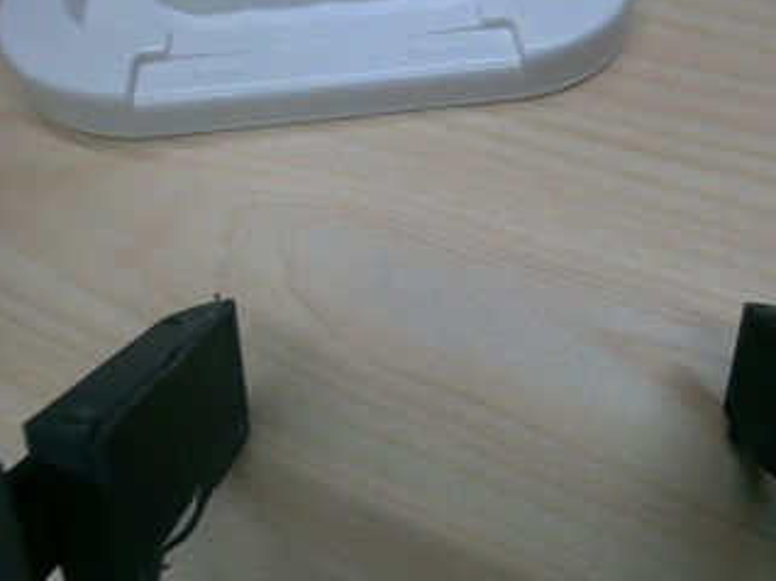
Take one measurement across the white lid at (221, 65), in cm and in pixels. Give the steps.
Actual size ~ 14.5 cm
Opposite edges: (10, 65), (603, 65)
Size in the image = 603 - 10 = 593 px
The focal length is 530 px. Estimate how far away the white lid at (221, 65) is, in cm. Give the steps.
Distance from the camera = focal length * actual size / size in the image = 530 * 14.5 / 593 = 13.0 cm
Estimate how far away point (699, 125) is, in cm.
13.1
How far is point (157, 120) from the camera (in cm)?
12.6
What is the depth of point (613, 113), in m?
0.133
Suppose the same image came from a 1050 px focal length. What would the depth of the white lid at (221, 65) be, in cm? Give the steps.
Distance from the camera = focal length * actual size / size in the image = 1050 * 14.5 / 593 = 25.7 cm
